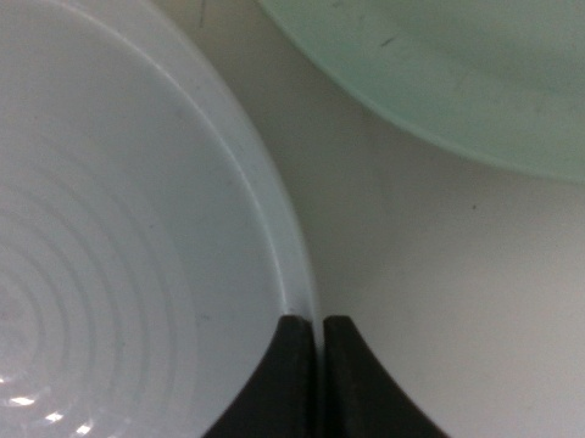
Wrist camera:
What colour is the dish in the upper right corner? It's pale green.
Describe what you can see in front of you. A round white dish with concentric rings fills the left side, and my dark gripper fingers are at its rim at the bottom. Part of a pale green dish shows at the upper right. Both are on a pale, plain surface.
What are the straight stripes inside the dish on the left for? They're curved rings, not straight stripes.
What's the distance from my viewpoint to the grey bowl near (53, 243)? approximately 13.2 cm
